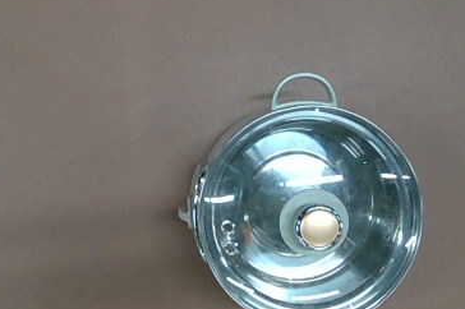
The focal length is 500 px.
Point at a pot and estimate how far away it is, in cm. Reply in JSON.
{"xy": [304, 208], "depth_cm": 49.2}
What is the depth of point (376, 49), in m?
0.659
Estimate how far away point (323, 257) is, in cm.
60.8
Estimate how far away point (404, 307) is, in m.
0.670
